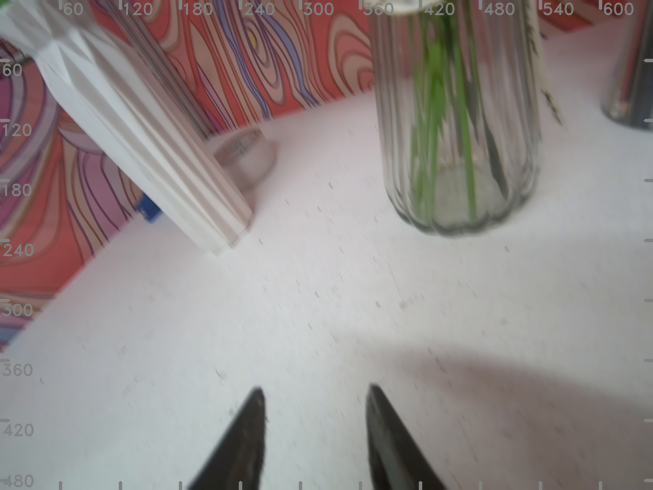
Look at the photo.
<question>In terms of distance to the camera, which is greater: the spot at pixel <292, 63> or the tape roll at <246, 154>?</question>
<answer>The spot at pixel <292, 63>, it's more distant.</answer>
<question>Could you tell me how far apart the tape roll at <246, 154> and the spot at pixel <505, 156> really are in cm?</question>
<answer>About 31.8 centimetres.</answer>
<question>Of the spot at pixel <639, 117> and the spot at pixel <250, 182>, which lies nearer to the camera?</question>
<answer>Should be the spot at pixel <639, 117>.</answer>
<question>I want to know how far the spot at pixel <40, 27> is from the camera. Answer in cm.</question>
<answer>Somewhere near 19.7 centimetres.</answer>
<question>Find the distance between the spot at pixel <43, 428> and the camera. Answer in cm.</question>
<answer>Somewhere near 26.6 centimetres.</answer>
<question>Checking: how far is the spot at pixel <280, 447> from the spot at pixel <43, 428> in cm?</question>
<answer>My estimate is 28.2 centimetres.</answer>
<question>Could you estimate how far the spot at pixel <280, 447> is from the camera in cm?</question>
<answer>Looks like 16.5 centimetres.</answer>
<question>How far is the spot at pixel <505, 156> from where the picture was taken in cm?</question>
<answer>Around 17.9 centimetres.</answer>
